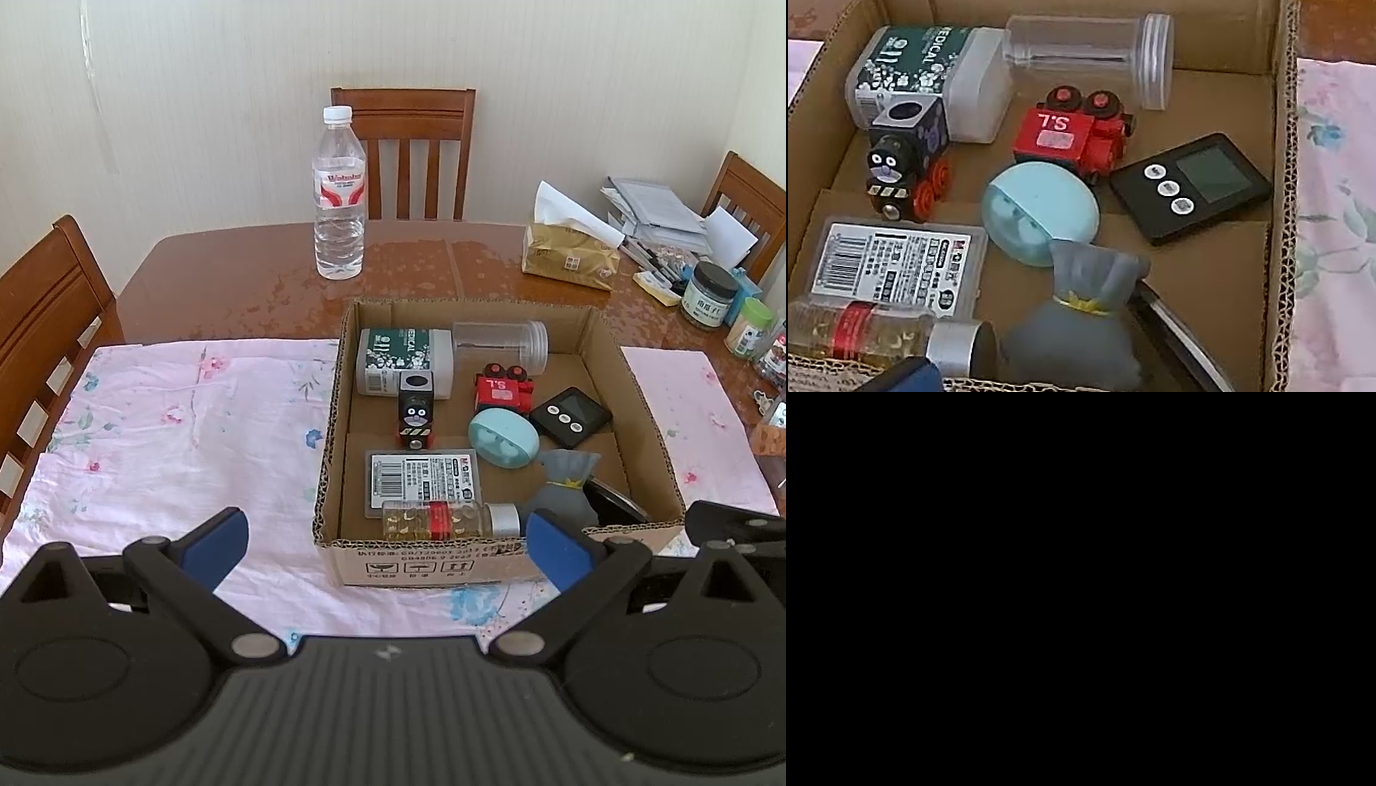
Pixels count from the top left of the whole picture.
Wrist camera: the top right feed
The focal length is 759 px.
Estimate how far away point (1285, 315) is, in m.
0.272
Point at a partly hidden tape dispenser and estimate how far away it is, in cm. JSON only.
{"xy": [1180, 341], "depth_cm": 29.2}
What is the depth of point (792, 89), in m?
0.445
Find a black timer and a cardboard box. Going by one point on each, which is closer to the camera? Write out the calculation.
Black timer: at (1192, 186), depth ≈ 36.9 cm
Cardboard box: at (1286, 209), depth ≈ 30.1 cm
Comparison: 30.1 < 36.9
Answer: cardboard box
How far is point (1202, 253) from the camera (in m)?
0.355
